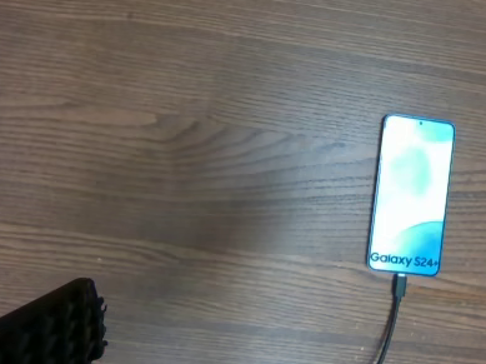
Operator: I want to know how far the phone @ x=416, y=145 is from the camera.
[1] 0.618 m
[2] 0.412 m
Robot: [2] 0.412 m
Operator: Please report the left/right offset of the phone @ x=416, y=145 from the gripper.
[1] 0.121 m to the right
[2] 0.121 m to the left
Robot: [1] 0.121 m to the right
